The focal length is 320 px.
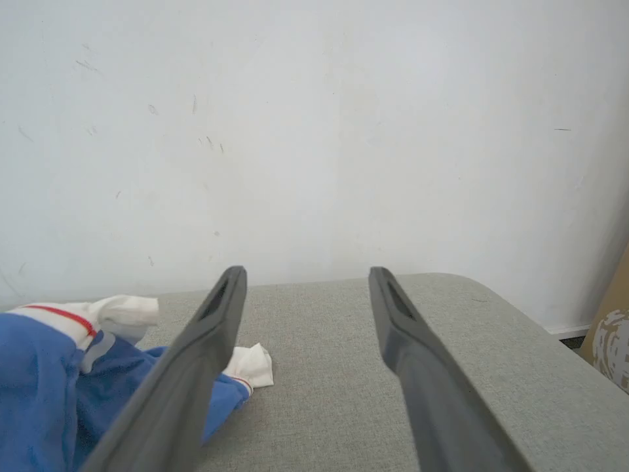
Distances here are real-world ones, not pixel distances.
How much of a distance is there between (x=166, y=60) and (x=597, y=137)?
78.3cm

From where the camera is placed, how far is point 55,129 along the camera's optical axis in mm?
481

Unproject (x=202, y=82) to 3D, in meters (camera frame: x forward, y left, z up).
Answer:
(0.487, 0.171, 0.233)

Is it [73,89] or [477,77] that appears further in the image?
[477,77]

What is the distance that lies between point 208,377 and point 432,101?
0.579m

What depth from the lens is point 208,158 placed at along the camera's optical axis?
0.532 m

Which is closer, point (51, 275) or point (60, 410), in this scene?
point (60, 410)

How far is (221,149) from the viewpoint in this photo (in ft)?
1.736

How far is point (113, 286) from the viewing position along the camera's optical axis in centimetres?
59.7

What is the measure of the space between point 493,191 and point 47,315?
0.687m

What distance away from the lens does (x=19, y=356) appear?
151 mm

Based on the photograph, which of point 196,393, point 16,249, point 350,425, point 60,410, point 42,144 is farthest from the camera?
point 16,249

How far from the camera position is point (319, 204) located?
59.3cm

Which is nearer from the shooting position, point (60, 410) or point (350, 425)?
point (60, 410)

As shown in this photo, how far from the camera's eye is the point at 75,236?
55.1 centimetres

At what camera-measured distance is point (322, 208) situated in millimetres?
597

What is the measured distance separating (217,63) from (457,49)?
0.380 metres

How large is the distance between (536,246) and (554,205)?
93 mm

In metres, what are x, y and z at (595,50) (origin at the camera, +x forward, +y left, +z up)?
(0.548, -0.489, 0.323)

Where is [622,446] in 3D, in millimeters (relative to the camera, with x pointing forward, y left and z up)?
(256, -254, -173)

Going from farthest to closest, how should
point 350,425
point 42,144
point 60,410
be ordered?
point 42,144 > point 350,425 > point 60,410

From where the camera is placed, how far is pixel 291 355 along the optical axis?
338mm

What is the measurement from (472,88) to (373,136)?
0.185 metres
